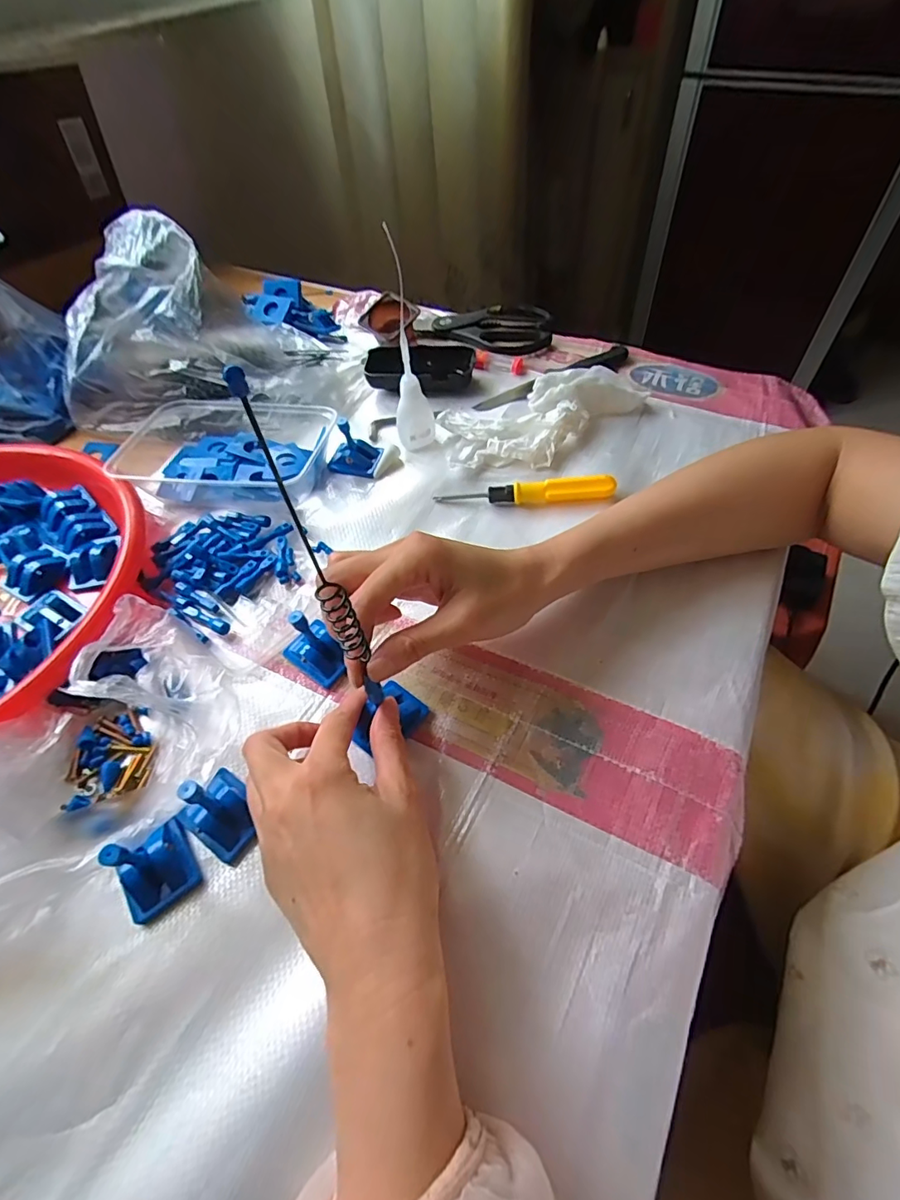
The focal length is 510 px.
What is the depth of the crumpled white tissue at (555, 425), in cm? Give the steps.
Edge pixels: (453, 465), (647, 391)
Physical size ≈ 18.6 cm
Size in the image = √((647 − 453)² + (465 − 391)²) = 208 px
Distance = focal length × physical size / size in the image = 510 × 18.6 / 208 = 45.6 cm
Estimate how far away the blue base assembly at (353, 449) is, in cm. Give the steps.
Edge pixels: (346, 420), (334, 473)
Physical size ≈ 4.6 cm
Size in the image = √((346 − 334)² + (473 − 420)²) = 54 px
Distance = focal length × physical size / size in the image = 510 × 4.6 / 54 = 43.4 cm
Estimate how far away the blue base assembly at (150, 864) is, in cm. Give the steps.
Edge pixels: (101, 865), (179, 820)
Physical size ≈ 4.5 cm
Size in the image = √((179 − 101)² + (865 − 820)²) = 90 px
Distance = focal length × physical size / size in the image = 510 × 4.5 / 90 = 25.5 cm
